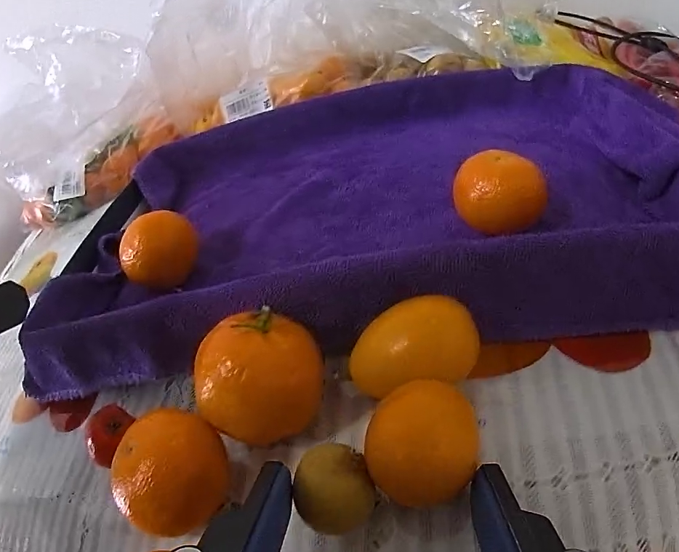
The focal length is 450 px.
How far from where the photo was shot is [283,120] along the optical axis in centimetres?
31.2

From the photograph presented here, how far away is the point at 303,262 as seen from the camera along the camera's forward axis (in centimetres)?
20.9

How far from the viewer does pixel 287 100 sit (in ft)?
1.173

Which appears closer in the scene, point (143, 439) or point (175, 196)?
point (143, 439)

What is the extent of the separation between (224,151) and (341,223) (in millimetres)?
149

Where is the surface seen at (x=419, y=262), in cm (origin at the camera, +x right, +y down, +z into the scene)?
(2.5, -0.5, 13.7)

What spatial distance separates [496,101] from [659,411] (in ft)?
0.768

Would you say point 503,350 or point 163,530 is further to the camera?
point 503,350

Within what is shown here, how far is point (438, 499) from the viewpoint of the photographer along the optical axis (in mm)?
95

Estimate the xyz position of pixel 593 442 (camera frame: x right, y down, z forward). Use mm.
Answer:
(76, 47, 111)

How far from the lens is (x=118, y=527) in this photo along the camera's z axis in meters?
0.133

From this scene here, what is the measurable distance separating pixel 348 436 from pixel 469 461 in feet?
0.170

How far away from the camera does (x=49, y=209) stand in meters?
0.382

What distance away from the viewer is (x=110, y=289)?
0.795 feet

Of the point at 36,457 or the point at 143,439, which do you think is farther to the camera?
the point at 36,457

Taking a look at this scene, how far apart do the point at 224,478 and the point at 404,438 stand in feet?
0.201

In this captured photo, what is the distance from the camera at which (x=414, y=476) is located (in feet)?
0.312
